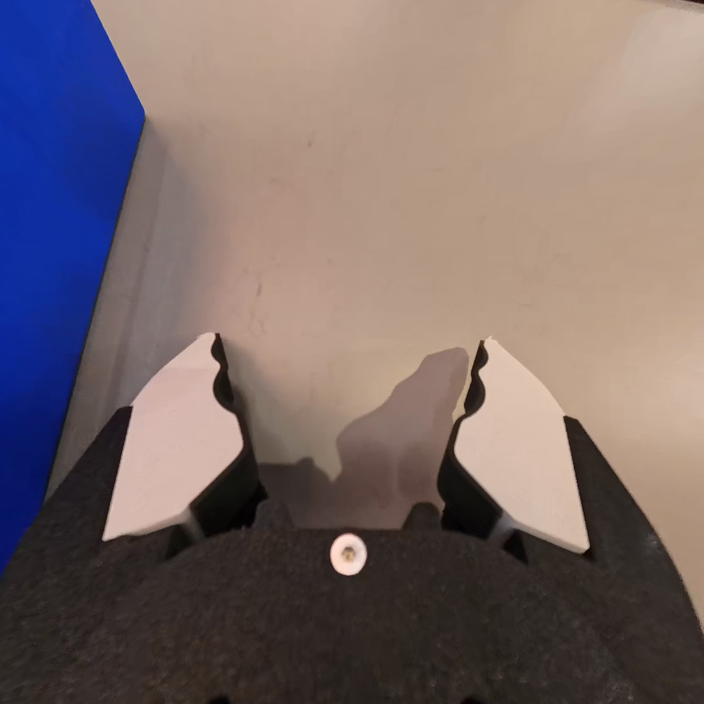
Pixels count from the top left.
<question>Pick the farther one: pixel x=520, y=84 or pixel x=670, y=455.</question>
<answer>pixel x=520, y=84</answer>
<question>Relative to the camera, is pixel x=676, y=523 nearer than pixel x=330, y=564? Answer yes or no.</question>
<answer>no</answer>
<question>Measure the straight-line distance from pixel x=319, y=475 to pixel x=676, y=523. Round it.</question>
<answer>around 18 centimeters</answer>
